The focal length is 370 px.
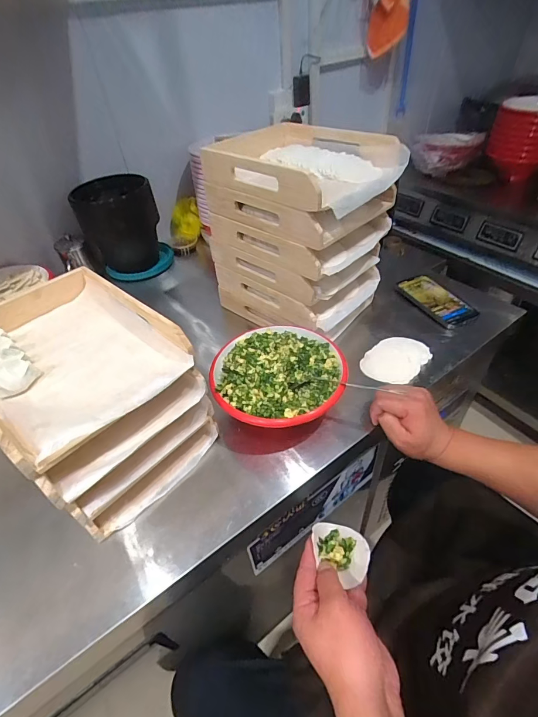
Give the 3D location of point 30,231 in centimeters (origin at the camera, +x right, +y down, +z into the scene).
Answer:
(-55.4, -29.7, 84.9)

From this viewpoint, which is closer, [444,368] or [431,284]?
[444,368]

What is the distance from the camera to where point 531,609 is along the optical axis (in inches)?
11.21

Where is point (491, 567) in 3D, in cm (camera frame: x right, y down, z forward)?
(31.0, 29.1, 50.9)

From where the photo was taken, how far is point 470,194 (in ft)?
4.014

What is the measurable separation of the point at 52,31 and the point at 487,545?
119.3 centimetres

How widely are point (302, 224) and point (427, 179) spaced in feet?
3.371

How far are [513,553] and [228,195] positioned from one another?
0.679 m

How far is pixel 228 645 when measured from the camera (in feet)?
2.068

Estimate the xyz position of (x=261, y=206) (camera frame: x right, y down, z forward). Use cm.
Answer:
(-1.2, -23.0, 55.1)

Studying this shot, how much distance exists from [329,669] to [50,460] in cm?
31.1

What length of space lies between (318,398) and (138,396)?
0.777 ft

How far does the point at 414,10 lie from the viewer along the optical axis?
99.0cm

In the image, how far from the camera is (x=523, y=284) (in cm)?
111.4

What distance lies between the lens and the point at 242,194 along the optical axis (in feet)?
1.858

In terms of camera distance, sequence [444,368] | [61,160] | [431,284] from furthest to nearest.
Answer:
[61,160], [431,284], [444,368]

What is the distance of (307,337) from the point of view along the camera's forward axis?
0.578m

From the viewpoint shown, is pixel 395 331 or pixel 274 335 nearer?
pixel 274 335

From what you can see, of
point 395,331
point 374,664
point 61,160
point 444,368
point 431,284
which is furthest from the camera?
point 61,160

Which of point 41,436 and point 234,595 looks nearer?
point 41,436

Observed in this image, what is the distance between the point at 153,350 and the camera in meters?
0.451

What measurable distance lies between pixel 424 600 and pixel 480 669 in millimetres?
260

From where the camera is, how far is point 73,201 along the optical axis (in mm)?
768
